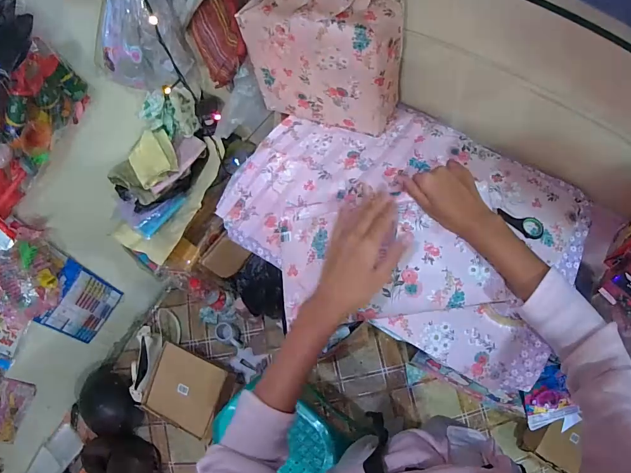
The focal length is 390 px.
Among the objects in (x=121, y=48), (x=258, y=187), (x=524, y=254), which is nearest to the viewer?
(x=524, y=254)

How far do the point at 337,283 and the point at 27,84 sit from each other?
2.400 ft

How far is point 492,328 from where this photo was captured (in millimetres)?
458

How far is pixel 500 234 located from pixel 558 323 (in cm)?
13.1

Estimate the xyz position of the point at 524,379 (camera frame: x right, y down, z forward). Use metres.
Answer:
(0.273, 0.194, 0.441)

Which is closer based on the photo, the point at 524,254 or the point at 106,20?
the point at 524,254

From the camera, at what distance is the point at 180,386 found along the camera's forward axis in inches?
49.01

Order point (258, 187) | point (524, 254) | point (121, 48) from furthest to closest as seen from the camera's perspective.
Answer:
1. point (121, 48)
2. point (258, 187)
3. point (524, 254)

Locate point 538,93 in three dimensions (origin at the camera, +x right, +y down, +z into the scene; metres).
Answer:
(0.294, -0.194, 0.435)

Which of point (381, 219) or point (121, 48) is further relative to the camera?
point (121, 48)

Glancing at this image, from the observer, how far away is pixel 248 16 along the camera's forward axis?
465 mm

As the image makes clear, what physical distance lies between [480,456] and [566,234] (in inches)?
13.29

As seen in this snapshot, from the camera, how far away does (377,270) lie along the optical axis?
42.1cm

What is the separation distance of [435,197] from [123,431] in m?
1.369

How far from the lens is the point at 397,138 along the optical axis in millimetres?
591

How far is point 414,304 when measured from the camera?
18.78 inches

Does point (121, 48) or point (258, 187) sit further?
point (121, 48)

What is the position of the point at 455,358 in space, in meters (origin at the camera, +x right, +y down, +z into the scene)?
(0.176, 0.157, 0.459)

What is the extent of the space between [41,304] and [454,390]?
1.407 metres

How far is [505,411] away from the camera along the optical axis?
1237 millimetres

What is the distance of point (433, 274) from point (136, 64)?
673 millimetres

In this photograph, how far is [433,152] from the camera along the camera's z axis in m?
0.568

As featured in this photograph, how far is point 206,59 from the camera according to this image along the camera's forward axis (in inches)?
24.85
